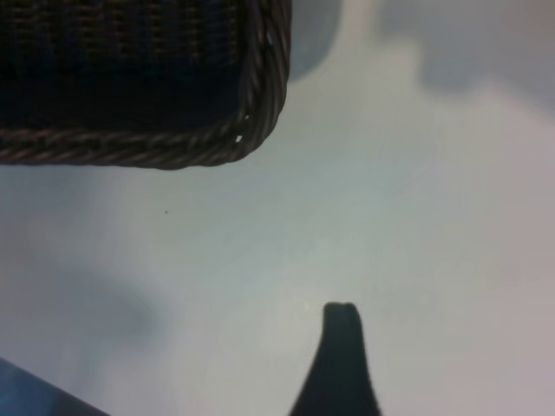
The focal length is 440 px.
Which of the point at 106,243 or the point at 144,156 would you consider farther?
the point at 106,243

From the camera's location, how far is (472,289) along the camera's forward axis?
0.287 metres

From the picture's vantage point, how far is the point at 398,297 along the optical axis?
296 millimetres

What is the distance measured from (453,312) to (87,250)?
0.264 meters

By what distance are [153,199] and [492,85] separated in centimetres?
24.0

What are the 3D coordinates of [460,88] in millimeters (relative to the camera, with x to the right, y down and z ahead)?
(114, -70, 285)

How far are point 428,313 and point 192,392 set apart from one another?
177 mm

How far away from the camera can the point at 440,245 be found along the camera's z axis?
0.953 feet

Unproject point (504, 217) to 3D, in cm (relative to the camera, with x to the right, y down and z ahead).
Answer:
(14.1, 1.2, 28.3)

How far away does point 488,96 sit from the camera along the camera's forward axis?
28.2cm

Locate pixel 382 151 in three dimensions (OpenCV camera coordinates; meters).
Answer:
(0.068, -0.031, 0.295)

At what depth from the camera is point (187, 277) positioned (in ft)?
1.059

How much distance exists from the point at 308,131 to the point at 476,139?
107 millimetres

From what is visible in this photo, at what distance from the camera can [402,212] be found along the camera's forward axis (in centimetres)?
29.4

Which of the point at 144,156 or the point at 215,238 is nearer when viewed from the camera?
the point at 144,156

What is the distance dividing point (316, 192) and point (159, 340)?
159 millimetres

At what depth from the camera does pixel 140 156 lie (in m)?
0.244

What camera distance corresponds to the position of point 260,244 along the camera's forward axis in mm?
312

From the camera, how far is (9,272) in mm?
349

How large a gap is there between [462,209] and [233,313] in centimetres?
17.1
